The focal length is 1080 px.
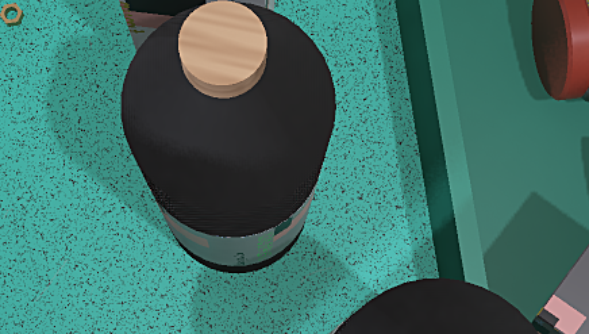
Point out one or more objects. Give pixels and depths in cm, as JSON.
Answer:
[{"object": "bottle", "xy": [230, 130], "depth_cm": 39.5}]

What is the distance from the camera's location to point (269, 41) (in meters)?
0.399

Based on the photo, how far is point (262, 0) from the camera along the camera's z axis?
0.520m

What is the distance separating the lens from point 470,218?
0.595m

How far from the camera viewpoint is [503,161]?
2.217 ft

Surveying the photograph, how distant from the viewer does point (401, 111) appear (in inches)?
26.89
